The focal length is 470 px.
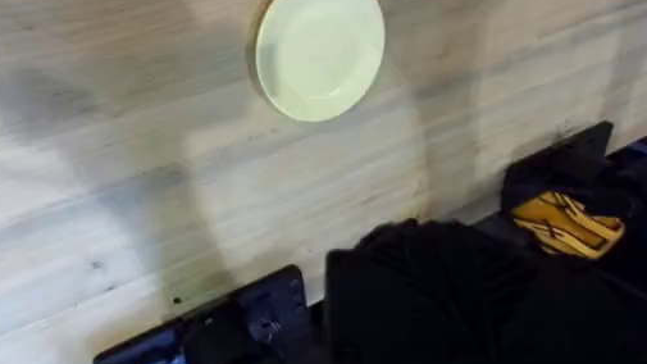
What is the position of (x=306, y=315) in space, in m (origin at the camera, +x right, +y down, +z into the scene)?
(-0.018, 0.143, 0.494)

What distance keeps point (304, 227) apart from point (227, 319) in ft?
0.366

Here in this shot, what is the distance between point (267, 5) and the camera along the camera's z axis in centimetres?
33.7

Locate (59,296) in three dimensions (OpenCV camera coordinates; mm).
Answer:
(-202, 88, 351)

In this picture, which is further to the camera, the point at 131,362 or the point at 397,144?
the point at 397,144

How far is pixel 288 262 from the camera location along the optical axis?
1.518 feet

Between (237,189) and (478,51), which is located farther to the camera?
(478,51)

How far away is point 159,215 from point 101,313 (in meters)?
0.098

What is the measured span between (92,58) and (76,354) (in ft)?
0.807

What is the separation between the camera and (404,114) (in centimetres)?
45.3

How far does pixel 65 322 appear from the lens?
363 millimetres

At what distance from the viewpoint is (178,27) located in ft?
1.024

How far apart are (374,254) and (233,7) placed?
0.231 metres

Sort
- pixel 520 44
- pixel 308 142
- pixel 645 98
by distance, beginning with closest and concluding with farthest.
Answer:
pixel 308 142 < pixel 520 44 < pixel 645 98

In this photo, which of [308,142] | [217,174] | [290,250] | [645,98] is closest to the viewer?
[217,174]

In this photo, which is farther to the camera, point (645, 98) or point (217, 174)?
point (645, 98)

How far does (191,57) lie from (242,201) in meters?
0.130

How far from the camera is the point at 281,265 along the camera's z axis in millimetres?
458

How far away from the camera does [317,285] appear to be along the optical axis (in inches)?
19.65

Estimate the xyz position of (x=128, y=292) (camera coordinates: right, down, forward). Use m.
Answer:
(-0.161, 0.092, 0.381)

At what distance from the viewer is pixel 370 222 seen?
0.499 m

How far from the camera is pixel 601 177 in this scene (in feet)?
1.815

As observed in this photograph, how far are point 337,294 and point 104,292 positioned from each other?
292 millimetres
